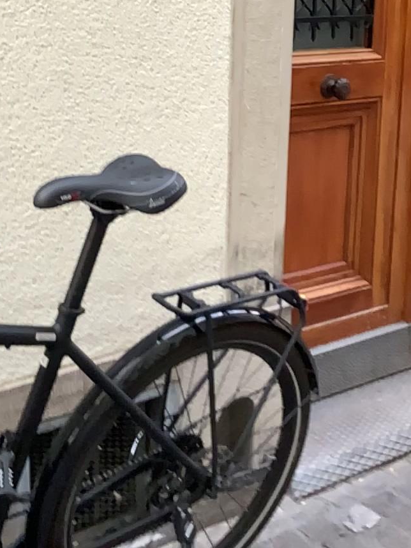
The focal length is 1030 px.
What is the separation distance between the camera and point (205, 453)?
235 centimetres

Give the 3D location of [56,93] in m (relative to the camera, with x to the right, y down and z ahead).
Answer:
(-0.30, -0.37, 2.08)

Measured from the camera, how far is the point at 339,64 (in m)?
2.96

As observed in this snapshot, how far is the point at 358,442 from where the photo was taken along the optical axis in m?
2.94

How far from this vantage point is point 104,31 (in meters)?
2.10

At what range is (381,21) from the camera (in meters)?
3.01

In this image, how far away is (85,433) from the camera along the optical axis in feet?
6.68

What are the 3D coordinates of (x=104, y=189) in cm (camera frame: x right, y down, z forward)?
(-17, -14, 170)

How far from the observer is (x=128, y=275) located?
7.58ft

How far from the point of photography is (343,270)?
3191 millimetres

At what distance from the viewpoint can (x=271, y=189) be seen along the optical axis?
2503 mm
